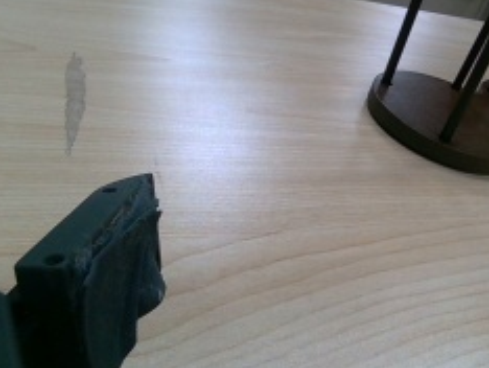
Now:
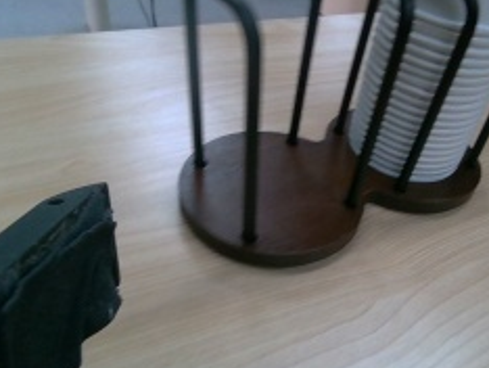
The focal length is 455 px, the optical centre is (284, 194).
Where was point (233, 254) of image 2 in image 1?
[428, 151]
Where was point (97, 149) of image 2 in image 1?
[289, 58]
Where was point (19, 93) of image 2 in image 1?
[213, 5]
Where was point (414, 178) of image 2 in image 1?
out of view
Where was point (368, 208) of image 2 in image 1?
out of view
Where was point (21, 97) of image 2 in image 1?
[216, 8]
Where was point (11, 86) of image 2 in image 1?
[204, 0]
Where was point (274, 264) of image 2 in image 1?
[462, 167]
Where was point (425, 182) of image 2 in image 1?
out of view
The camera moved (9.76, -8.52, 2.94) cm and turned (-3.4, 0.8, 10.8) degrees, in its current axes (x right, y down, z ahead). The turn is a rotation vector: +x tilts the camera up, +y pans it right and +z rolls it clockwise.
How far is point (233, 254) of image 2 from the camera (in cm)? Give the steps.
Match in image 1: (428, 151)
Lens distortion: small
Corrected for the turn = (428, 151) rotated by (3.4, -0.8, -10.8) degrees = (409, 98)
Parallax in x = 409 − 233 = 176 px
Pixels from centre = 409 − 284 = 125 px
Depth = (focal length × move right − pixels from centre × move ahead) / parallax = (455 × 9.76 − 125 × 2.94) / 176 = (4440.8 − 367.5) / 176 = 4073.3 / 176 = 23.1 cm
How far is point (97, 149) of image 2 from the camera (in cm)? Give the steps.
Match in image 1: (289, 58)
Lens distortion: small
Corrected for the turn = (289, 58) rotated by (3.4, -0.8, -10.8) degrees = (254, 30)
Parallax in x = 254 − 97 = 157 px
Pixels from centre = 254 − 284 = -30 px
Depth = (focal length × move right − pixels from centre × move ahead) / parallax = (455 × 9.76 − (-30) × 2.94) / 157 = (4440.8 − (-88.2)) / 157 = 4529 / 157 = 28.8 cm
